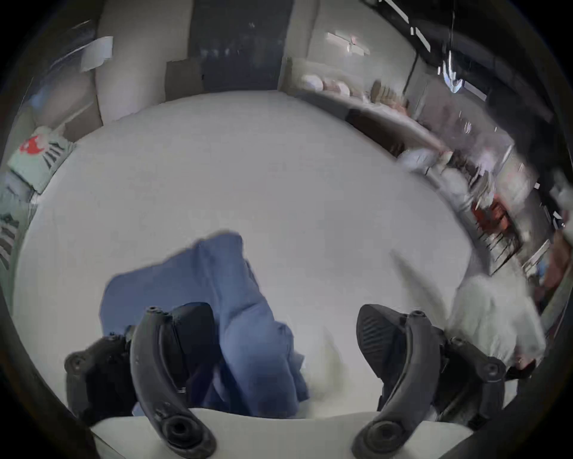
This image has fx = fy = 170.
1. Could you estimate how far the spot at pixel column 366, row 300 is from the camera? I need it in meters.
0.197m
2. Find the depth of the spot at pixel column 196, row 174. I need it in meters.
0.282m
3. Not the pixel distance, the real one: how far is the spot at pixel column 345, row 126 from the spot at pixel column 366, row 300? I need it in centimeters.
76.8cm
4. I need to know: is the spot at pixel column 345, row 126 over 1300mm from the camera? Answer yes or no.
no
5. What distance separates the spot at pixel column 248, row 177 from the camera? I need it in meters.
0.299m
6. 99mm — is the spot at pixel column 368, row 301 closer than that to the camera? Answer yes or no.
no
